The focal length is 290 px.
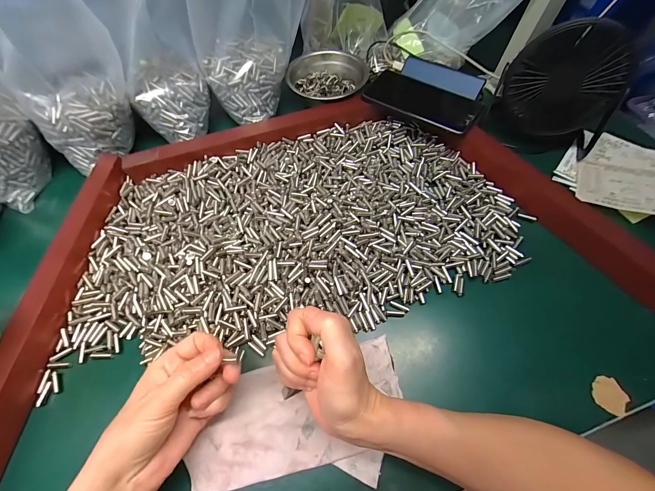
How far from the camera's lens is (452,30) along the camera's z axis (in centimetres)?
46.6

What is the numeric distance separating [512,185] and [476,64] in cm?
25.8

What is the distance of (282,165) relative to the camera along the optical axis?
402 mm

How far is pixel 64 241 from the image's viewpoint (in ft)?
1.069

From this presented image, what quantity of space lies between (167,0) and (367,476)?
52.8 cm

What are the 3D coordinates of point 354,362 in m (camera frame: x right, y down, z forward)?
(0.018, 0.078, 0.194)

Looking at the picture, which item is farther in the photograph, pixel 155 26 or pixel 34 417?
pixel 155 26

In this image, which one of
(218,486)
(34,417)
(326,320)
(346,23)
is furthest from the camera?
(346,23)

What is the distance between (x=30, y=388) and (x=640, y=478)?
50.1cm

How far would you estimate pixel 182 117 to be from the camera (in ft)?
1.353

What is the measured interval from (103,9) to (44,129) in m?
0.169

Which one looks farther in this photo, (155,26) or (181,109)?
(181,109)

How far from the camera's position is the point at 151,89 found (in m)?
0.395

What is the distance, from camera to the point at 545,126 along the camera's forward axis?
1.262 feet

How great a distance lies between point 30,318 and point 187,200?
0.193 metres

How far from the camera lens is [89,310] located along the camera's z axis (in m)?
0.320

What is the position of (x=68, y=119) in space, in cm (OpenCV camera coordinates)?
(-33.4, -16.2, 37.3)

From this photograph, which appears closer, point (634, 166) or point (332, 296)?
point (332, 296)

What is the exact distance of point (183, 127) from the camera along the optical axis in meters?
0.420

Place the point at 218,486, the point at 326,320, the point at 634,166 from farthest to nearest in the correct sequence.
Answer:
the point at 634,166, the point at 218,486, the point at 326,320

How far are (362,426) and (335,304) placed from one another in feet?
0.399

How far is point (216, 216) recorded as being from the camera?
371mm

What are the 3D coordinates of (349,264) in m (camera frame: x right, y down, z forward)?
(0.025, 0.022, 0.329)
